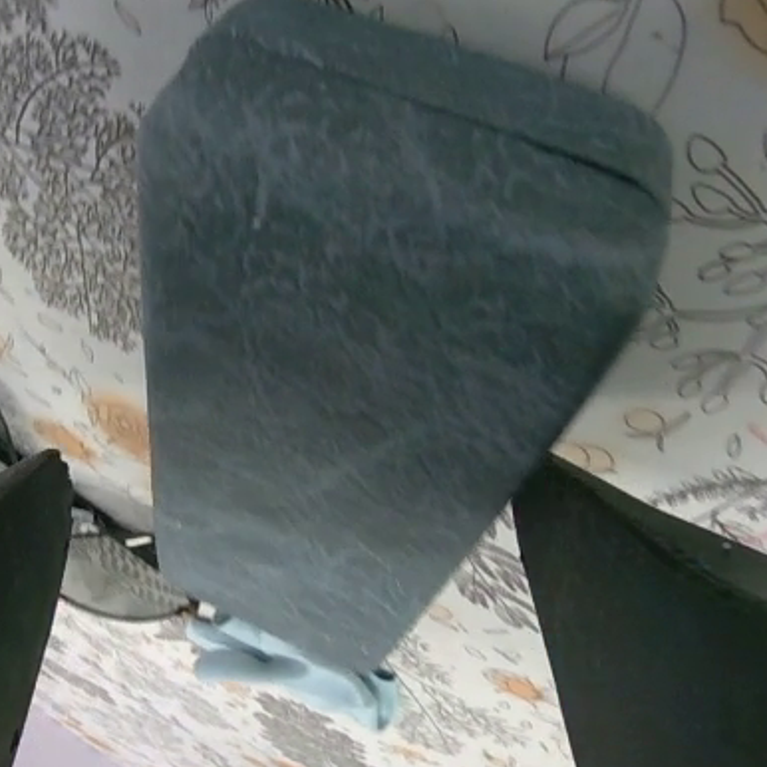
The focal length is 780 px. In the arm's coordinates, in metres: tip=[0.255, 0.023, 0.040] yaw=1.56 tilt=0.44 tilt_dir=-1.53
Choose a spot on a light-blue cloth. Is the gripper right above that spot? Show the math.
Light-blue cloth: at (239, 652)
Going straight down, the gripper lands at: (288, 473)
Offset right in the picture: about -0.038 m
Offset up in the picture: about -0.204 m
Picture right, in the arm's axes = (cos(yaw), sin(yaw)) = (cos(1.56), sin(1.56)) = (0.011, 1.000)
Picture up, in the arm's axes = (-sin(yaw), cos(yaw)) = (-1.000, 0.011)
Move = offset right * picture right + offset up * picture up = -0.038 * (0.011, 1.000) + (-0.204) * (-1.000, 0.011) = (0.204, -0.040) m
Target = tip + move = (0.255, 0.023) + (0.204, -0.040) = (0.459, -0.017) m
Length of the move = sqrt(0.204^2 + (-0.040)^2) = 0.208 m
Lined up (within 0.02 m)? 0.208 >= 0.02, so no
